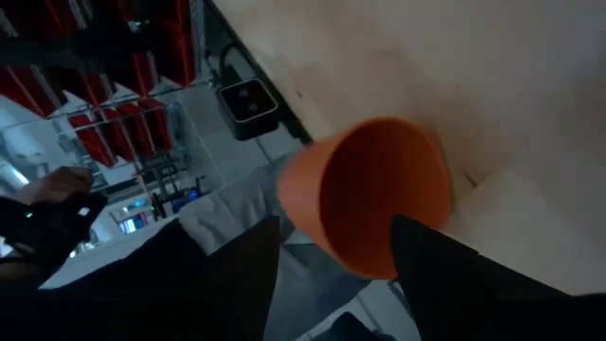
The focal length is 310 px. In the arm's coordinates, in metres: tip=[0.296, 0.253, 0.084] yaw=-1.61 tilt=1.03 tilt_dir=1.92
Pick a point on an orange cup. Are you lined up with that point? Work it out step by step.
Orange cup: at (369, 175)
Where the gripper would land if lowered vertically: (483, 146)
Error right in the picture ≈ -0.053 m
Error up in the picture ≈ -0.049 m
Picture right, in the arm's axes = (cos(yaw), sin(yaw)) = (cos(-1.61), sin(-1.61)) = (-0.039, -0.999)
Picture up, in the arm's axes = (-sin(yaw), cos(yaw)) = (0.999, -0.039)
Move = error right · picture right + error up · picture up = -0.053 · (-0.039, -0.999) + (-0.049) · (0.999, -0.039) = (-0.047, 0.055) m
Target = tip + move = (0.296, 0.253) + (-0.047, 0.055) = (0.249, 0.308) m
Distance to move = √((-0.047)² + 0.055²) = 0.072 m
Lined up (within 0.02 m)? 0.072 ≥ 0.02, so no
